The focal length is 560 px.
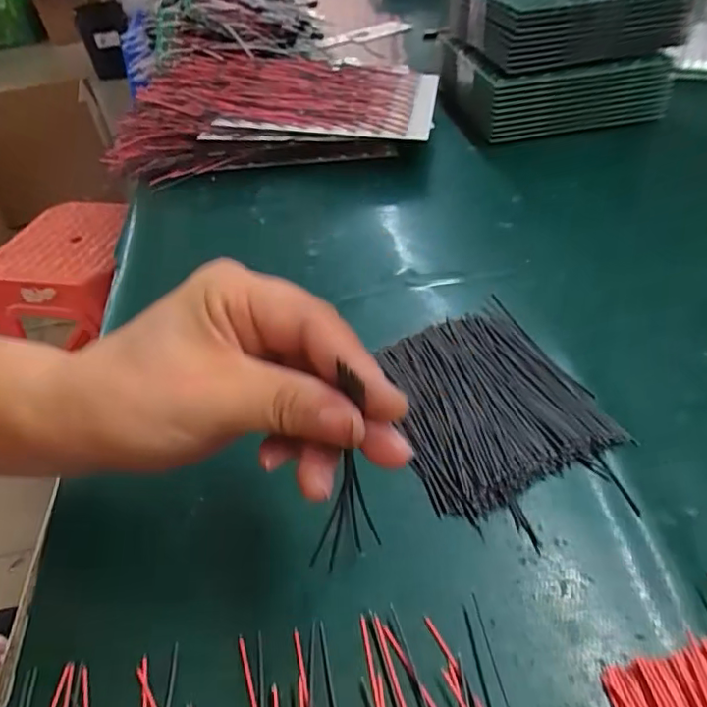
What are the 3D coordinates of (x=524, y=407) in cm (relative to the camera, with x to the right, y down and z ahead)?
(9.6, 3.0, 31.3)

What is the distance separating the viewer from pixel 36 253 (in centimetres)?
116.4

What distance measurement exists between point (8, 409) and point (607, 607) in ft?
0.841

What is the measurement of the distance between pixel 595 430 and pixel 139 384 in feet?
0.756

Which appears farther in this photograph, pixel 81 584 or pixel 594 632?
pixel 81 584

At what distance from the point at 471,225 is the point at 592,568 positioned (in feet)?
1.478

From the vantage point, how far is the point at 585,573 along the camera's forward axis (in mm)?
248

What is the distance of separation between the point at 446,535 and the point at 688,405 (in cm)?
16.0

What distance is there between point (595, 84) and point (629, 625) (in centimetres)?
53.6

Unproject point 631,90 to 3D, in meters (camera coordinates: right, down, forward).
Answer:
(0.288, -0.272, 0.579)

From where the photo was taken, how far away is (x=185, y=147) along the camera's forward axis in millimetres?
584

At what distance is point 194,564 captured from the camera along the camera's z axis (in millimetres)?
263

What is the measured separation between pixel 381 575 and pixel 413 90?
0.585 m

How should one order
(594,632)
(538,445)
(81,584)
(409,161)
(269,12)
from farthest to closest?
(269,12), (409,161), (538,445), (81,584), (594,632)

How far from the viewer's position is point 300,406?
190 mm

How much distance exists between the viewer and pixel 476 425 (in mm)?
299

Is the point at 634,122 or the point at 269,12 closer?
the point at 634,122

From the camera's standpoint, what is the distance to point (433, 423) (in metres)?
0.305

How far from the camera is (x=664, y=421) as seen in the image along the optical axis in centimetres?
30.4

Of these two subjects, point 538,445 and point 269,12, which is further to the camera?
point 269,12

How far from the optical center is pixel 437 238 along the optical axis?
0.640 metres

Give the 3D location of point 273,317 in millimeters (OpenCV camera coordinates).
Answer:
(-28, -13, 197)

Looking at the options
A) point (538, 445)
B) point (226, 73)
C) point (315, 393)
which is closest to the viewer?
point (315, 393)
